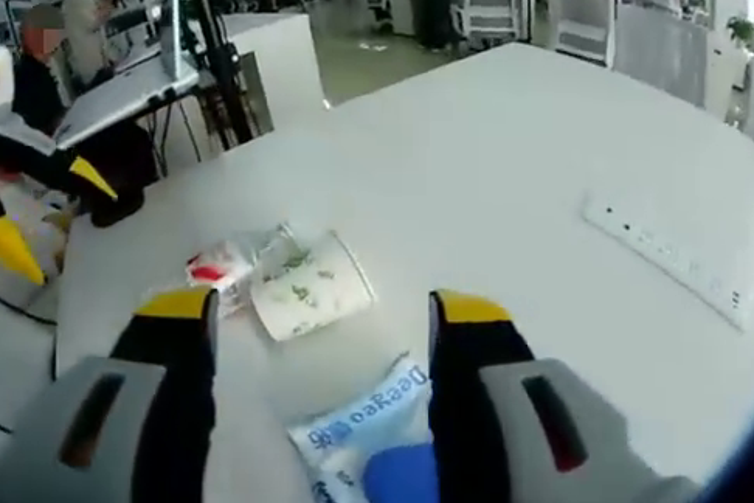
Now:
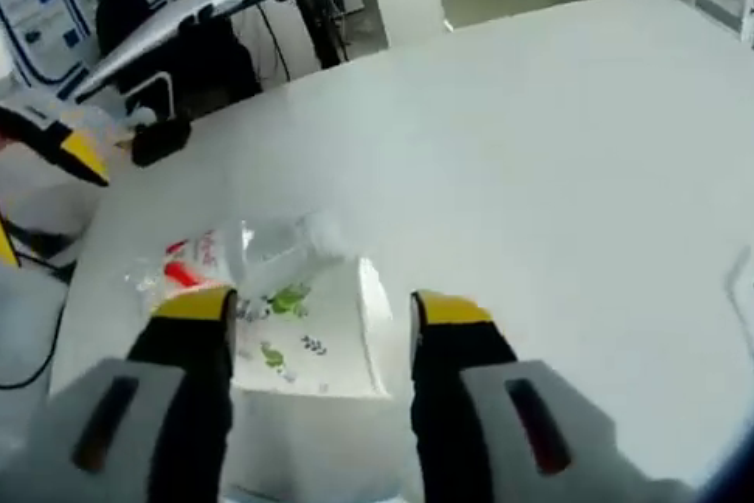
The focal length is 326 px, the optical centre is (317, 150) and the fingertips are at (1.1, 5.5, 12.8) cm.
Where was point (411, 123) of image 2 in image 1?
[332, 171]
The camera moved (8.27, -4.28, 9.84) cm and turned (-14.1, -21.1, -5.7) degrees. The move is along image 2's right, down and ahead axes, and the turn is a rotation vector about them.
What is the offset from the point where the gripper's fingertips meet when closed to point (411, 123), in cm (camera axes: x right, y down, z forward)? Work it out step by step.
Same point in image 1: (332, 171)
Lens distortion: too large to triangulate
Estimated depth ≈ 29.7 cm
Right of the camera ≈ 8.8 cm
Down from the camera ≈ -2.5 cm
Offset = (right, down, depth) - fingertips = (8.8, -2.5, 29.7) - (1.1, 5.5, 12.8) = (7.7, -8.0, 16.9) cm
Between the fingers? no
